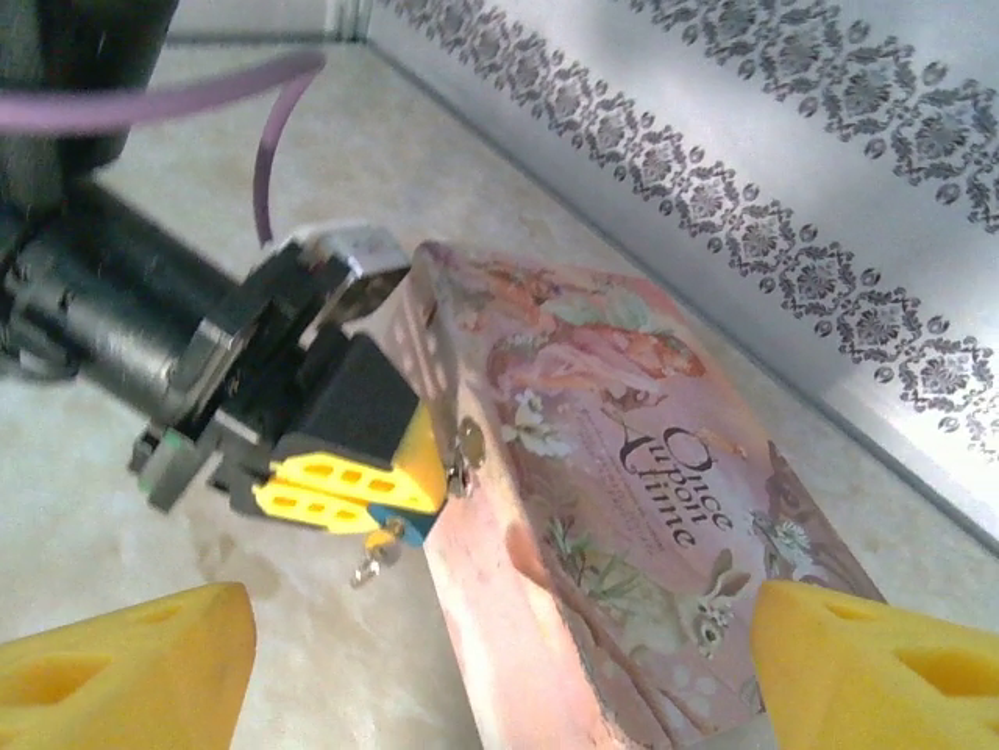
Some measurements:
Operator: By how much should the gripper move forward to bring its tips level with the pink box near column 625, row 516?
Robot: About 5.2 inches.
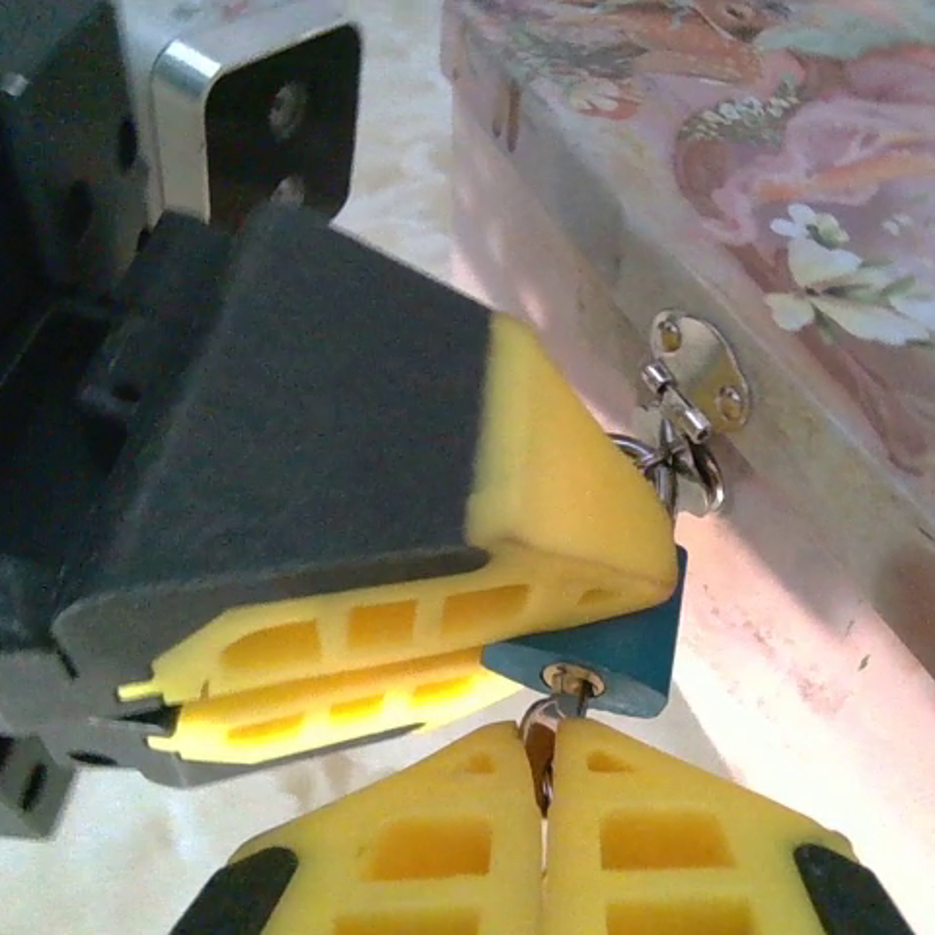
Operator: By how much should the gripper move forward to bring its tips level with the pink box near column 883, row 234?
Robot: About 2.4 inches.
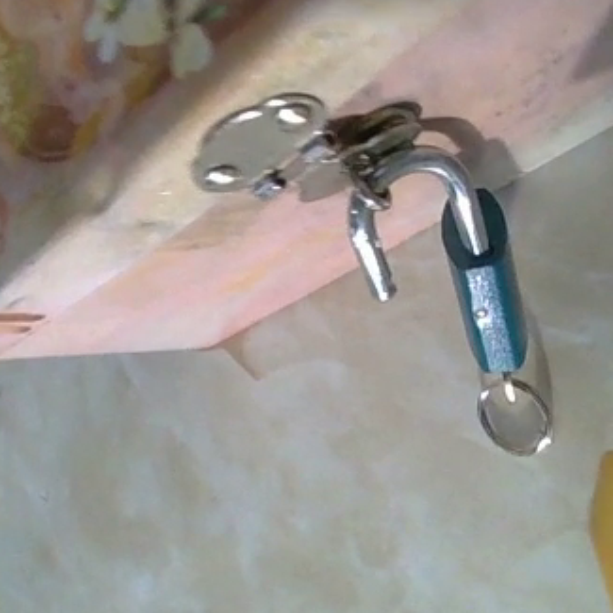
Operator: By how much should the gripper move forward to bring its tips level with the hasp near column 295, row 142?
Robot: About 1.0 inches.
